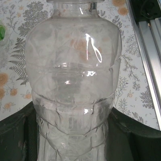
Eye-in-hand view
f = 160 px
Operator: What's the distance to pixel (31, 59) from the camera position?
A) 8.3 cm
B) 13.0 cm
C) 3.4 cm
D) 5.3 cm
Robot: A
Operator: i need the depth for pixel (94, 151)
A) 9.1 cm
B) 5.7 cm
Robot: A
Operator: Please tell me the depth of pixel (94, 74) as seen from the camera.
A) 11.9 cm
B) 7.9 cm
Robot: B
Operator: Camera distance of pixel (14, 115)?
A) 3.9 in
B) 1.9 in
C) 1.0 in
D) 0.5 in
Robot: A
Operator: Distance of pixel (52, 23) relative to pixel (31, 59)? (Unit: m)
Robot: 0.022 m
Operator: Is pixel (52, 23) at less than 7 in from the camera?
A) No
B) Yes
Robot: B
